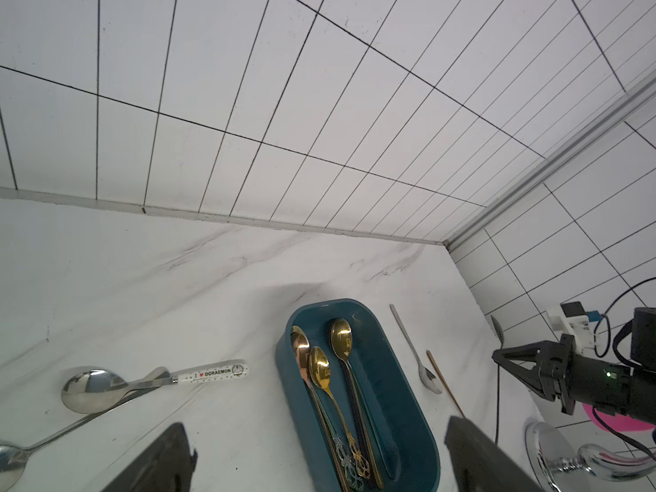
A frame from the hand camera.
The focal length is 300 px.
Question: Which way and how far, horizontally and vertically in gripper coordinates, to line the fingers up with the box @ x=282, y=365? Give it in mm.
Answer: Shift 38 mm to the left and 190 mm down.

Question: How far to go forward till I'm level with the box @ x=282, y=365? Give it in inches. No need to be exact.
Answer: Estimated 9 in.

